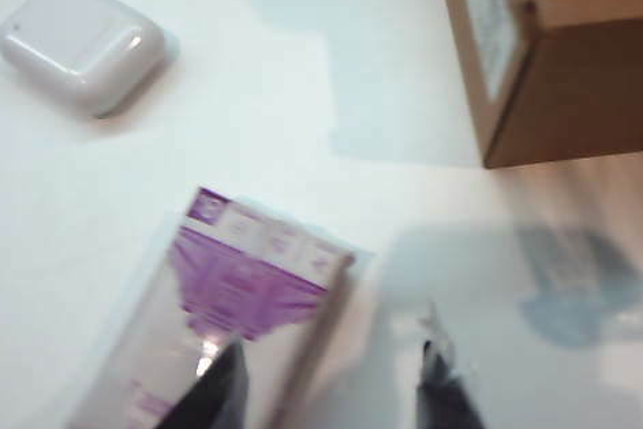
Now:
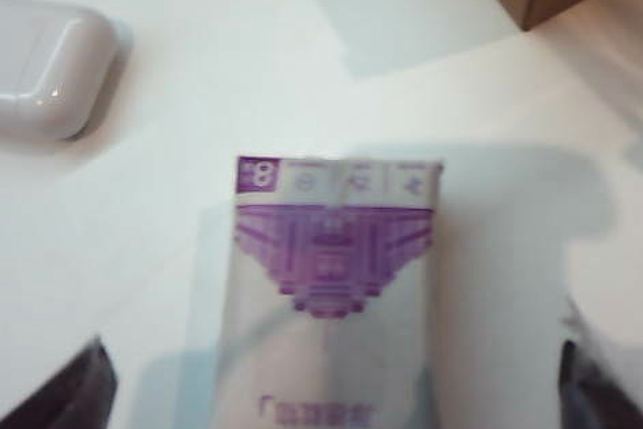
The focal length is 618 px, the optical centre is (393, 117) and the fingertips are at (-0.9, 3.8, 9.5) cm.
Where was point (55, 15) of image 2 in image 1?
[123, 17]
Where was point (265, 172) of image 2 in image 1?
[213, 208]
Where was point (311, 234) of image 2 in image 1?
[225, 271]
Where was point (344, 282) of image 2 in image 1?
[231, 319]
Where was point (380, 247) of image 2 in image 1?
[270, 303]
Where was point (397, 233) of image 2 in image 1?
[289, 297]
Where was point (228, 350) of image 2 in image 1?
[125, 337]
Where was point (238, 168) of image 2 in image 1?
[196, 196]
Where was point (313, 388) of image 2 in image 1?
[174, 392]
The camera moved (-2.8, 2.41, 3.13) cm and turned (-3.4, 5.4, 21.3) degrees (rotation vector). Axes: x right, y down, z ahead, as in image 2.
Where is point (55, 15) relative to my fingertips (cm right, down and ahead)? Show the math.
Match in image 1: (123, 17)
Lens distortion: small
Corrected for the turn = (123, 17) rotated by (3.4, -5.4, -21.3) degrees = (23, 96)
Shift in y = 96 - 15 = 81 px
Pixels from centre = 96 - 117 = -21 px
Depth = (focal length * move down - pixels from centre * move ahead) / shift = (618 * 2.41 - (-21) * 3.13) / 81 = (1489.38 - (-65.73)) / 81 = 1555.11 / 81 = 19.2 cm
Right of the camera = (x - centre x) * depth / focal length = (55 - 393) * 19.2 / 618 = -10.5 cm
Down from the camera = (y - centre y) * depth / focal length = (15 - 117) * 19.2 / 618 = -3.2 cm
From the fingertips = (right, down, depth) - fingertips = (-10.5, -3.2, 19.2) - (-0.9, 3.8, 9.5) = (-9.6, -7.0, 9.7) cm
Between the fingers? no
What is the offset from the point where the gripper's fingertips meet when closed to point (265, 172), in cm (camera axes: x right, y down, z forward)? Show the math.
Match in image 1: (213, 208)
Lens distortion: small
Corrected for the turn = (213, 208) rotated by (3.4, -5.4, -21.3) degrees = (192, 245)
Shift in x = 192 - 265 = -73 px
Pixels from centre = 192 - 393 = -201 px
Depth = (focal length * move right - pixels from centre * move ahead) / shift = (618 * (-2.8) - (-201) * 3.13) / (-73) = (-1730.4 - (-629.13)) / (-73) = -1101.27 / (-73) = 15.1 cm
Right of the camera = (x - centre x) * depth / focal length = (265 - 393) * 15.1 / 618 = -3.1 cm
Down from the camera = (y - centre y) * depth / focal length = (172 - 117) * 15.1 / 618 = 1.3 cm
From the fingertips = (right, down, depth) - fingertips = (-3.1, 1.3, 15.1) - (-0.9, 3.8, 9.5) = (-2.2, -2.5, 5.6) cm
Between the fingers? no
